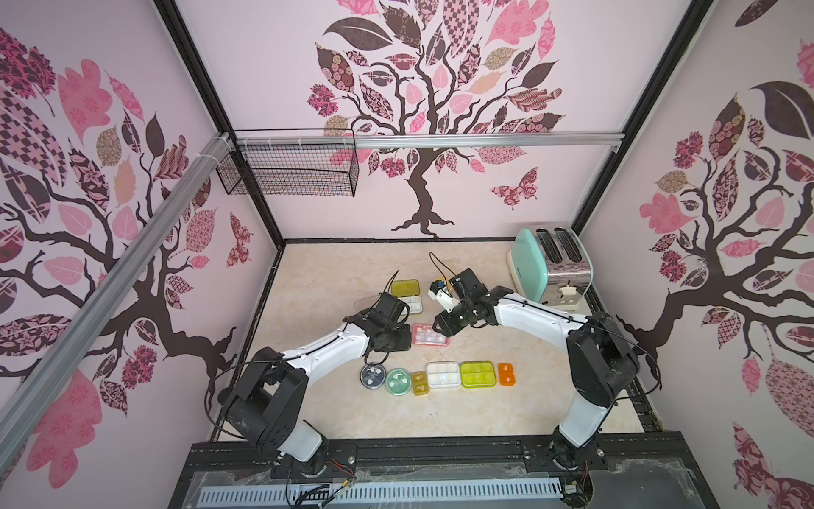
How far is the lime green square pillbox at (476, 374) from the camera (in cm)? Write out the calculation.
Opposite edges: (459, 374), (494, 374)
Actual size ≈ 10.2 cm
Apparent size = 494 - 459 = 35 px
Focal length ≈ 310 px
Distance = focal length · actual size / apparent size = 310 · 10.2 / 35 = 90.3 cm
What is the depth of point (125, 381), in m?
0.601
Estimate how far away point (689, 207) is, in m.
0.752
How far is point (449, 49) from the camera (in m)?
0.781
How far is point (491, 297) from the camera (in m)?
0.674
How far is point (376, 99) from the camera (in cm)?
86.9
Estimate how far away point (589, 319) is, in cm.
51.2
